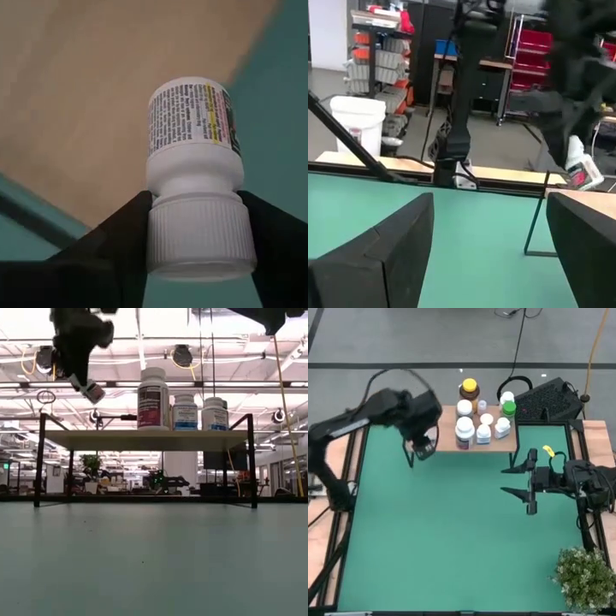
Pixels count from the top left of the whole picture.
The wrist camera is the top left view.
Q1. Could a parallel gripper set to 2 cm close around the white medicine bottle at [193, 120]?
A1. no

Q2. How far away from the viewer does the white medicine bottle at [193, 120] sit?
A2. about 0.096 m

